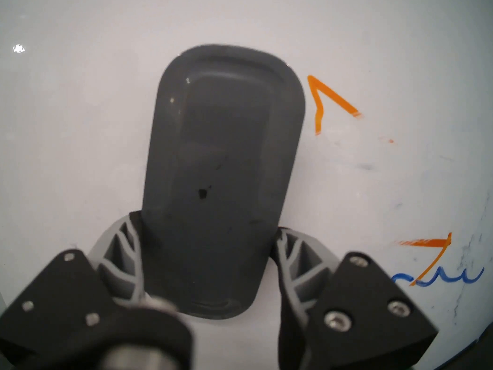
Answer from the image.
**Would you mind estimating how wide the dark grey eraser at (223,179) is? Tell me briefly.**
The true width of the dark grey eraser at (223,179) is 6.2 centimetres.

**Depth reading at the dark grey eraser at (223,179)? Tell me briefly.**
The distance between the lens and the dark grey eraser at (223,179) is 9.6 centimetres.

